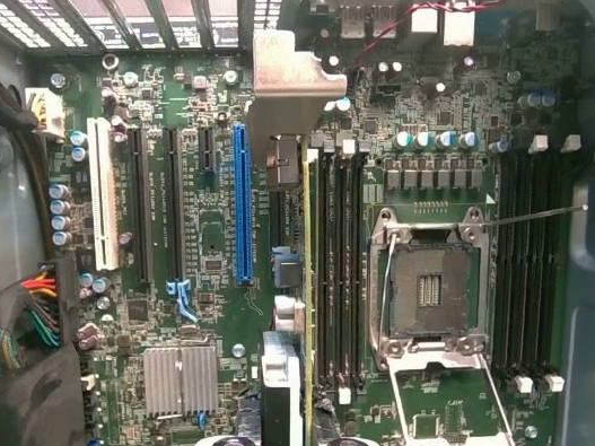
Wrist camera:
Q1. Does the empty CPU socket measure wider than 0.026 metres across? Write 1 for yes and 0 for no.
A1. 1

Q2. Not the pixel distance, the real one: how far is the finned silver heatsink at [181, 382] from the motherboard at [197, 282]? Give it in meters.
A2. 0.063 metres

